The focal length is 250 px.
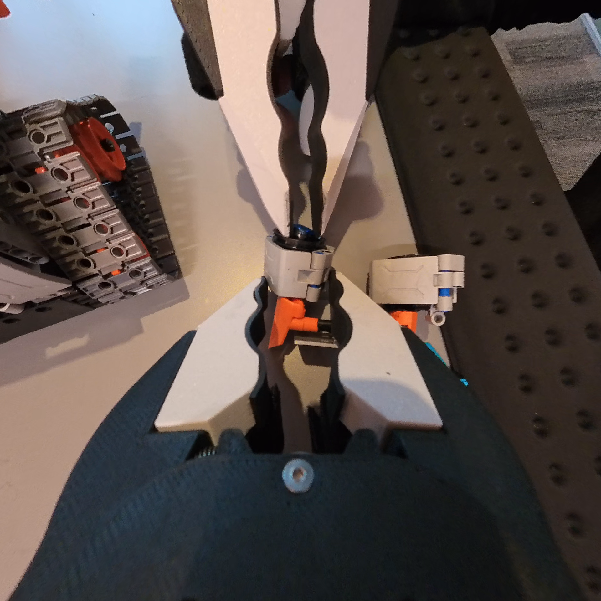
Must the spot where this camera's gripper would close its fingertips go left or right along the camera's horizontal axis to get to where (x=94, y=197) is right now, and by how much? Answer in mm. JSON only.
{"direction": "left", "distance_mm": 92}

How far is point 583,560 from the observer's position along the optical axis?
0.386 ft

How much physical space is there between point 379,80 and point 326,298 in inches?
7.14

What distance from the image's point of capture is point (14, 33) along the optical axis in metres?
0.220

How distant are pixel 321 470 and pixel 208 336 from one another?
57mm

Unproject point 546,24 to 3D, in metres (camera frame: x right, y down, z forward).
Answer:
(1.262, -1.418, 1.294)

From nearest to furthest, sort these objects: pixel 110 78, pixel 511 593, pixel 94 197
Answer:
pixel 511 593, pixel 94 197, pixel 110 78

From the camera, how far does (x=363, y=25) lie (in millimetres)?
105

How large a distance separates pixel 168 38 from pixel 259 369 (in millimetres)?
306

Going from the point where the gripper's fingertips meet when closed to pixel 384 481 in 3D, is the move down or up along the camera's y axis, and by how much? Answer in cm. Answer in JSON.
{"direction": "down", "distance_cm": 5.0}

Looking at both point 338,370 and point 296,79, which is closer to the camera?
point 338,370

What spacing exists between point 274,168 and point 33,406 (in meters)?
0.195

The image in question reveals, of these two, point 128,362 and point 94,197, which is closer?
point 94,197

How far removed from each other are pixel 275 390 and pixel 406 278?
0.324 ft

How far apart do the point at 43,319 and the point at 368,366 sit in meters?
0.177

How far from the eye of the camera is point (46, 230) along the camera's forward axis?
4.46 inches

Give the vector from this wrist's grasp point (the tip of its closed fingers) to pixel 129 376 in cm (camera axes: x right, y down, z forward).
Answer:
(-10.5, 6.2, 0.3)

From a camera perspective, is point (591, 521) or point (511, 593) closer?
point (511, 593)

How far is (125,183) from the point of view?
177 mm

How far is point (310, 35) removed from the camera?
0.336 ft

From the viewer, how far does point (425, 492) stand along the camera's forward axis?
4.7 centimetres

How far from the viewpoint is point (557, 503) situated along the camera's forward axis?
123 mm

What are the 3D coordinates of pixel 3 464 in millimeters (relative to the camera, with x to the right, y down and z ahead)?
(-167, 93, 142)

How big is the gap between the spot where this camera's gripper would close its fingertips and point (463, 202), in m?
0.115

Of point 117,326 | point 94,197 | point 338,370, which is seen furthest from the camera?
point 117,326

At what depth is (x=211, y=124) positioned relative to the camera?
19.9 centimetres

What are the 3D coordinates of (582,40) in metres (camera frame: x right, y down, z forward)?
(1.425, -1.314, 1.274)
